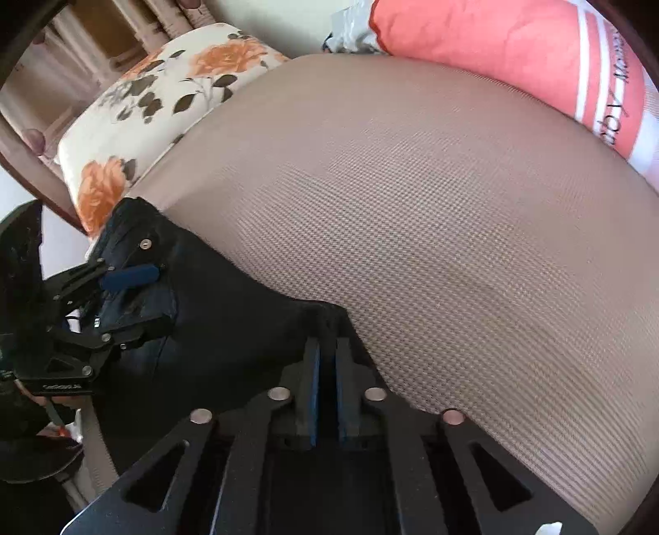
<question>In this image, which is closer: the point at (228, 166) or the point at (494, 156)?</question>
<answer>Comparing the point at (228, 166) and the point at (494, 156), the smaller distance from the camera belongs to the point at (494, 156).</answer>
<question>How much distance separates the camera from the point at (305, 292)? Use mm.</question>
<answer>The point at (305, 292) has a depth from the camera of 136 millimeters.</answer>
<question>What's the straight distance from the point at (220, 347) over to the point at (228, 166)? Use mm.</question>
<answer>A straight line from the point at (220, 347) to the point at (228, 166) would be 181 millimeters long.</answer>
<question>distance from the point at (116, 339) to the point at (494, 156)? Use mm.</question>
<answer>As the crow flies, the point at (116, 339) to the point at (494, 156) is 262 millimeters.</answer>
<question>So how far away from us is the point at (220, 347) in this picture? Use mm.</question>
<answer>The point at (220, 347) lies at roughly 116 millimeters from the camera.</answer>
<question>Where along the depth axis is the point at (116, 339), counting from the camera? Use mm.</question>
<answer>Seen from the camera, the point at (116, 339) lies at a depth of 89 millimeters.</answer>
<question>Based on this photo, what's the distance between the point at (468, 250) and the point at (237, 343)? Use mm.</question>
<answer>The point at (237, 343) lies at a distance from the point at (468, 250) of about 129 millimeters.</answer>
